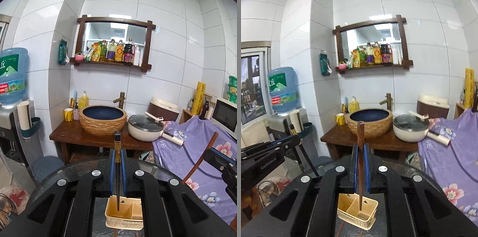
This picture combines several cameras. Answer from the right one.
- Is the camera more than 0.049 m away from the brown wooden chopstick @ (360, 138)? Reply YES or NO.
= YES.
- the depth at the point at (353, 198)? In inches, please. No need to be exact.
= 11
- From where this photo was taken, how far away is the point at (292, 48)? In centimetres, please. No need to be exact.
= 79
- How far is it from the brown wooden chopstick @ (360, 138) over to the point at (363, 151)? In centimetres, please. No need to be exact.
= 2
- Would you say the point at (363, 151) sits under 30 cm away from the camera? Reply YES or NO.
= YES.
